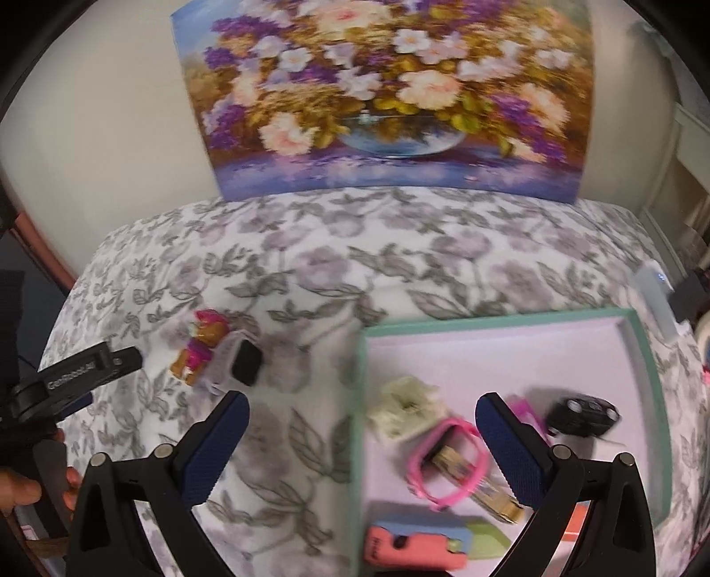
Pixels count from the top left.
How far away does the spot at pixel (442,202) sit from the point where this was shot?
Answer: Around 0.330 m
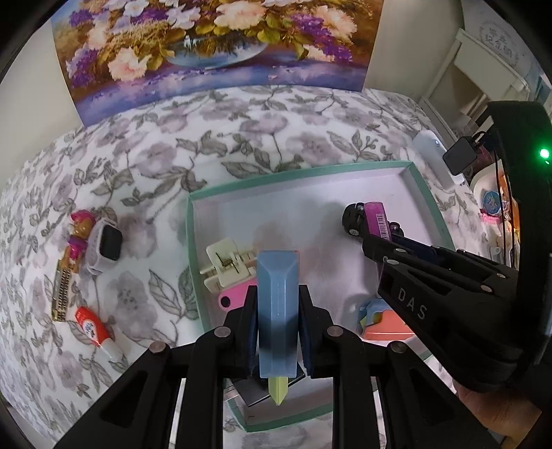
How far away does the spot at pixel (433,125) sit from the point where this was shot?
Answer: Around 0.345 m
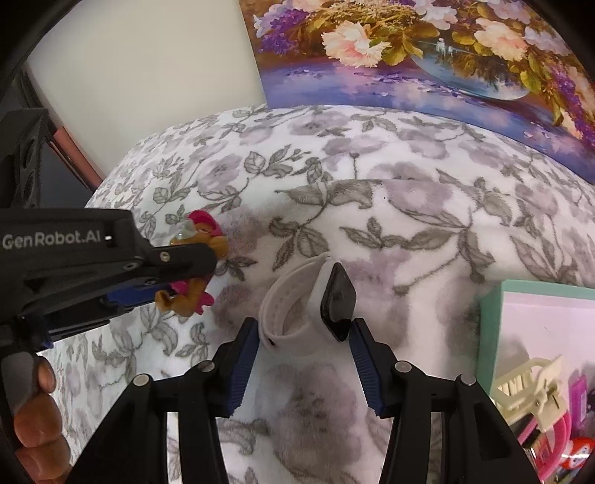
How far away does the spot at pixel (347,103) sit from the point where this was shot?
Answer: Around 0.264 m
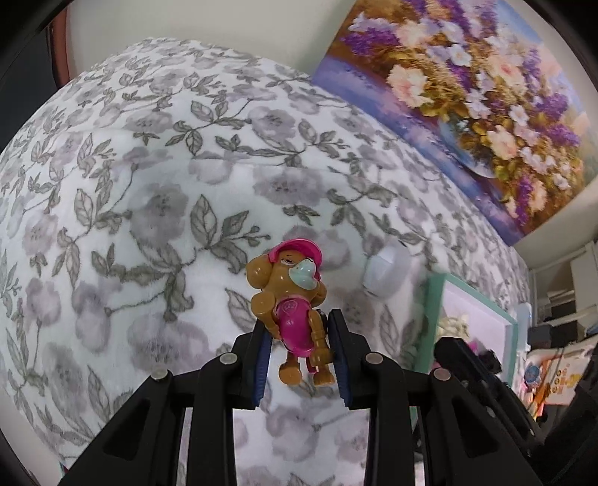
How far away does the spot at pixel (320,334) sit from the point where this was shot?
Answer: Around 0.104 m
